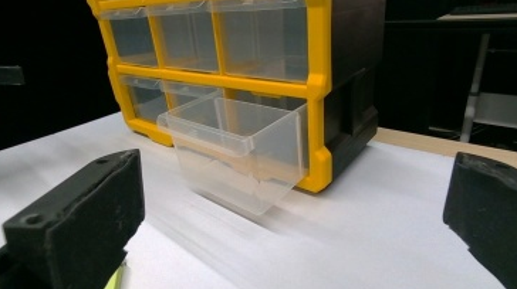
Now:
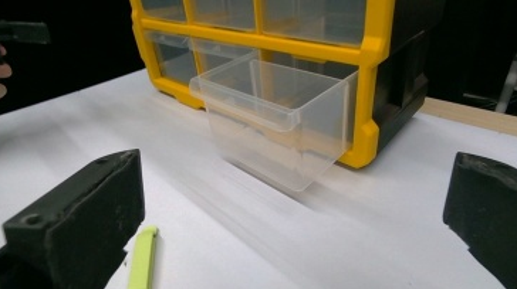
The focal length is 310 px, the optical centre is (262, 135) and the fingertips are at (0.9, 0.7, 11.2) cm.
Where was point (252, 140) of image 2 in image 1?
[219, 172]
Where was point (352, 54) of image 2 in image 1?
[301, 89]
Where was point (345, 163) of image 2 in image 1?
[304, 188]
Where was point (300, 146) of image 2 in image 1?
[256, 172]
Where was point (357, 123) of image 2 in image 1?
[311, 151]
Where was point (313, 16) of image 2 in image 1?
[272, 58]
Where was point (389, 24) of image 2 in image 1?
[329, 63]
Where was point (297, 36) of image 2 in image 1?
[255, 75]
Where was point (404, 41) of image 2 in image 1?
[346, 77]
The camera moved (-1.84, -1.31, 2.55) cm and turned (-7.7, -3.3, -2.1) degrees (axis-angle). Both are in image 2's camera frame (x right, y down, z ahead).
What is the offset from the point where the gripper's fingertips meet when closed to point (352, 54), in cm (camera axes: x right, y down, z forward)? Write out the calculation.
In image 1: (301, 89)
Lens distortion: small
Corrected for the turn = (301, 89) rotated by (7.7, 3.3, 2.1) degrees = (323, 47)
Disparity in x = 323 - 352 = -29 px
Pixels from centre = 323 - 262 = 61 px
Depth = (focal length · move right - pixels from centre · move ahead) / disparity = (310 · (-1.84) - 61 · 2.55) / (-29) = (-570.4 - 155.55) / (-29) = -725.95 / (-29) = 25.0 cm
Right of the camera ≈ 7.4 cm
Down from the camera ≈ -6.6 cm
From the fingertips = (right, down, depth) - fingertips = (7.4, -6.6, 25.0) - (0.9, 0.7, 11.2) = (6.5, -7.3, 13.8) cm
Between the fingers? no
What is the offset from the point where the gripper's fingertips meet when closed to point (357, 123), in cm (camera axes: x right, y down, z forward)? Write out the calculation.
In image 1: (311, 151)
Lens distortion: small
Corrected for the turn = (311, 151) rotated by (7.7, 3.3, 2.1) degrees = (330, 111)
Disparity in x = 330 - 357 = -27 px
Pixels from centre = 330 - 262 = 68 px
Depth = (focal length · move right - pixels from centre · move ahead) / disparity = (310 · (-1.84) - 68 · 2.55) / (-27) = (-570.4 - 173.4) / (-27) = -743.8 / (-27) = 27.5 cm
Right of the camera = (x - centre x) · depth / focal length = (357 - 262) · 27.5 / 310 = 8.4 cm
Down from the camera = (y - centre y) · depth / focal length = (123 - 135) · 27.5 / 310 = -1.1 cm
From the fingertips = (right, down, depth) - fingertips = (8.4, -1.1, 27.5) - (0.9, 0.7, 11.2) = (7.5, -1.8, 16.3) cm
Between the fingers? no
